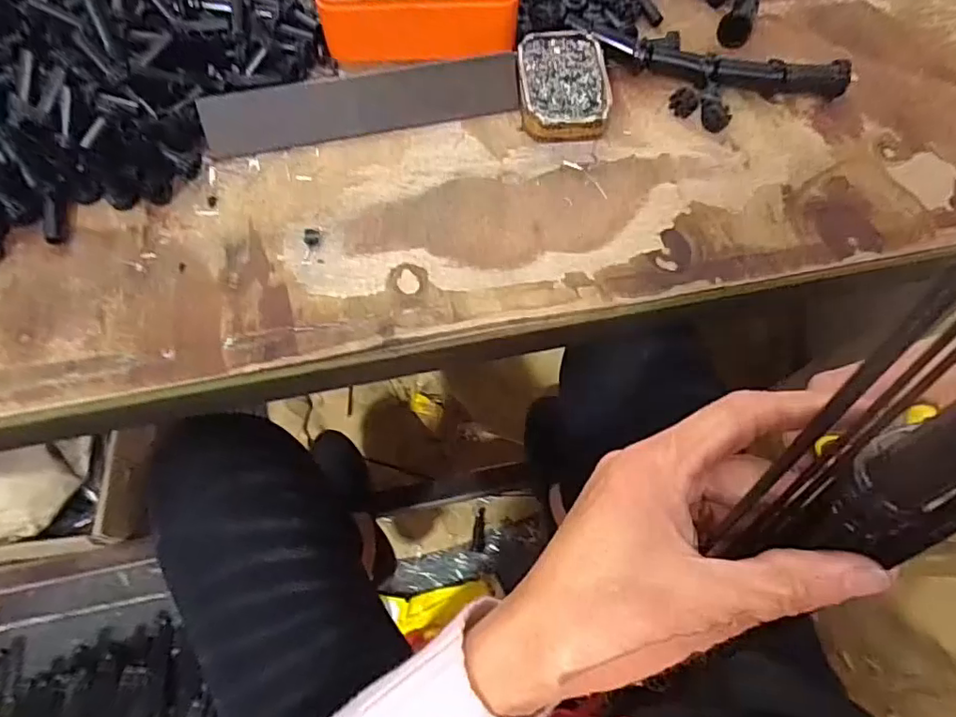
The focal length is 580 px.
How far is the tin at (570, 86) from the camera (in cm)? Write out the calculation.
Edge pixels: (564, 31), (564, 141)
Physical span ~ 8.0 cm
Apparent span = 141 - 31 = 110 px
Distance = focal length * physical span / apparent span = 580 * 8.0 / 110 = 42.2 cm
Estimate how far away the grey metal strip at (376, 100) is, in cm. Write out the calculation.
Edge pixels: (204, 130), (517, 77)
Physical span ~ 22.2 cm
Apparent span = sqrt((517 - 204)**2 + (130 - 77)**2) = 317 px
Distance = focal length * physical span / apparent span = 580 * 22.2 / 317 = 40.6 cm
